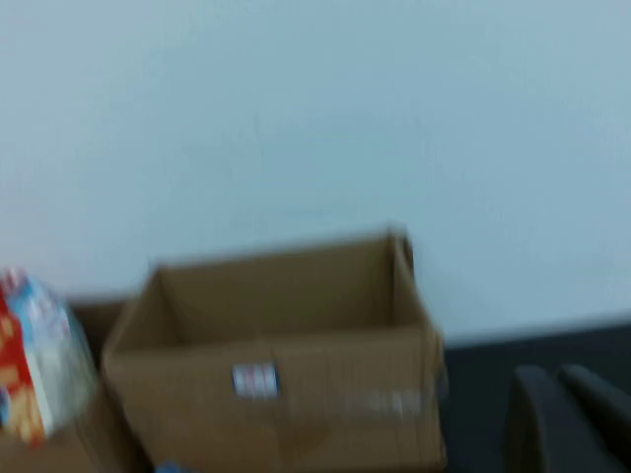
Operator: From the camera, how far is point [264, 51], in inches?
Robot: ~22.8 inches.
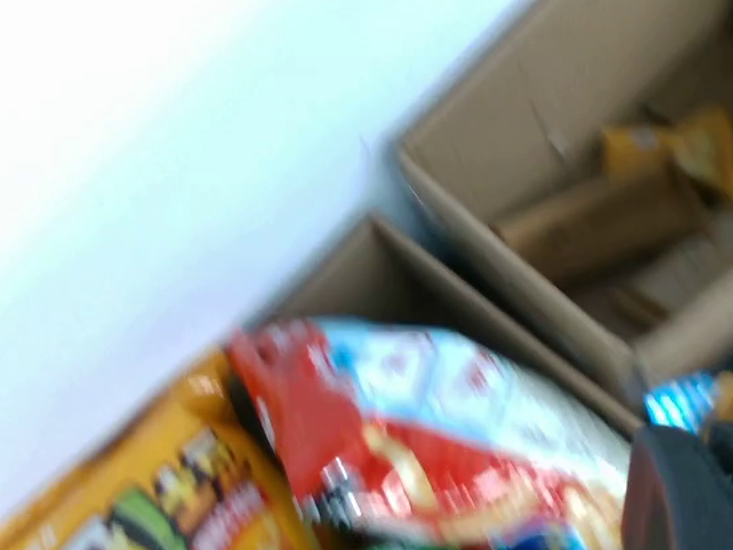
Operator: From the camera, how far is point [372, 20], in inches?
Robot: ~16.5 inches.
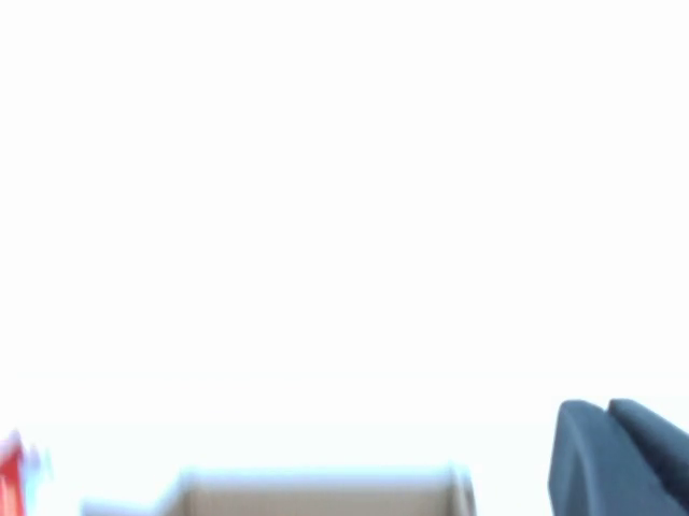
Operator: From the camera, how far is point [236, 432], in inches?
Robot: ~27.0 inches.
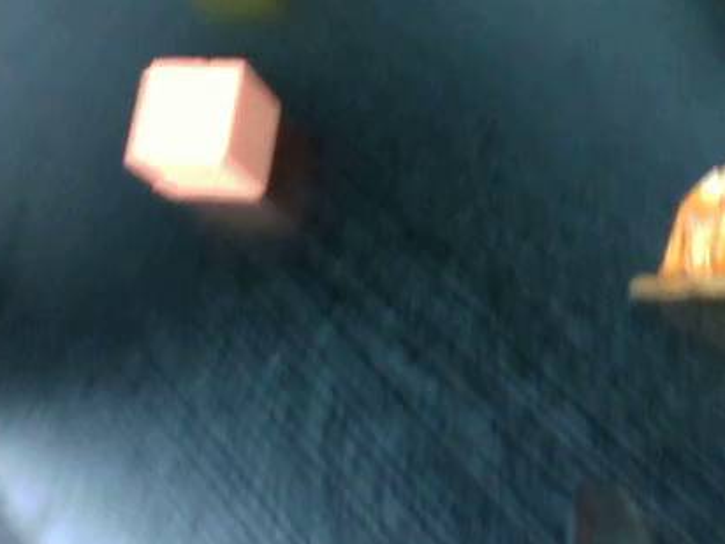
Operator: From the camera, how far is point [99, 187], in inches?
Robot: ~16.0 inches.
